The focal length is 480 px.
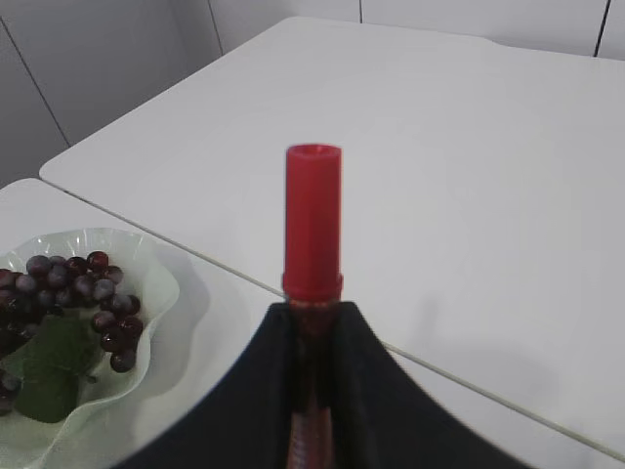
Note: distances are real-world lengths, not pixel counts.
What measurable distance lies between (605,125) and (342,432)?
59.1cm

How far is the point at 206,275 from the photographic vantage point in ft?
1.551

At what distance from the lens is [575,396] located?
33.1 cm

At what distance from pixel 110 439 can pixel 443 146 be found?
454 mm

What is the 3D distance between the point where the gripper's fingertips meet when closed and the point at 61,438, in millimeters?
276

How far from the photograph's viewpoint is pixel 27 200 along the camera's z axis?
61.9cm

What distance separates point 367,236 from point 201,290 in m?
0.170

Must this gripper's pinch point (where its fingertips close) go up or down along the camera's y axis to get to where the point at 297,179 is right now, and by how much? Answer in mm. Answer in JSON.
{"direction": "up", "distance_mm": 33}

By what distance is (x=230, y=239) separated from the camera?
0.507 metres

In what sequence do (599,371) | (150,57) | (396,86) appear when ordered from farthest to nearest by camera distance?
1. (150,57)
2. (396,86)
3. (599,371)

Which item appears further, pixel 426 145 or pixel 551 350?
pixel 426 145

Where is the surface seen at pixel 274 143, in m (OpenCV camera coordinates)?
(-0.053, -0.098, 0.642)

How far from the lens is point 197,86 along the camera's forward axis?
0.816 m

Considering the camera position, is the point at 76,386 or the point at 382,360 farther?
the point at 76,386

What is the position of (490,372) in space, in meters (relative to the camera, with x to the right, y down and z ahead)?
(0.129, 0.115, 0.354)

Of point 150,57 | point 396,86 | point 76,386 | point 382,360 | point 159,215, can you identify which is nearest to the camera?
point 382,360

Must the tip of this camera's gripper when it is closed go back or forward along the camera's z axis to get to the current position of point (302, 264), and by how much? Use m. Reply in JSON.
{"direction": "back", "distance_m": 0.018}

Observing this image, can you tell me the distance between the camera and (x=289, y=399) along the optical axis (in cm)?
9.9

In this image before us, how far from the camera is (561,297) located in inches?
15.50

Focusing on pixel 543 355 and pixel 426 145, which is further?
pixel 426 145

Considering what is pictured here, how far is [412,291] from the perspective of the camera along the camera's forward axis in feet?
1.381

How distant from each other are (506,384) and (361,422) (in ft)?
1.038

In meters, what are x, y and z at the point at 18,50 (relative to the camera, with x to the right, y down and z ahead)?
(-0.570, -0.318, 0.927)

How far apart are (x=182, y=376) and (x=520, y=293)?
0.286m

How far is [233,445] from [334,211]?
0.051 metres

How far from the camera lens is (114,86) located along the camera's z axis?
3.656 feet

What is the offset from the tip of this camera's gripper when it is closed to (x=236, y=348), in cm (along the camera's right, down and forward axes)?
(-6.4, 8.5, 28.1)
